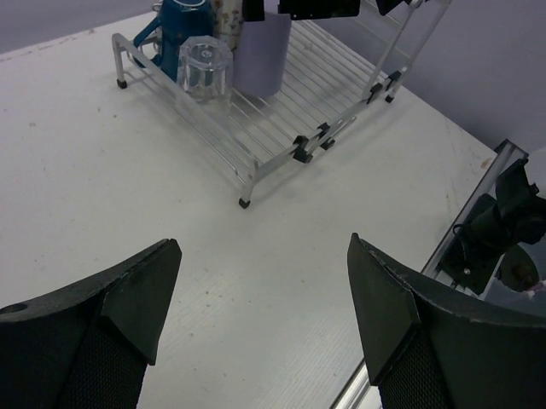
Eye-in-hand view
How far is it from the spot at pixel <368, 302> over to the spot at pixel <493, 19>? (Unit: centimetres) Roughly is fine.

71 cm

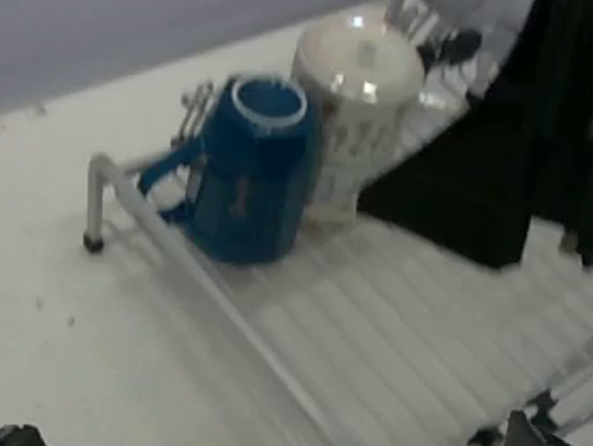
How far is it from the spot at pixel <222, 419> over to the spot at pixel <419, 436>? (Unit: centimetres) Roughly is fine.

14 cm

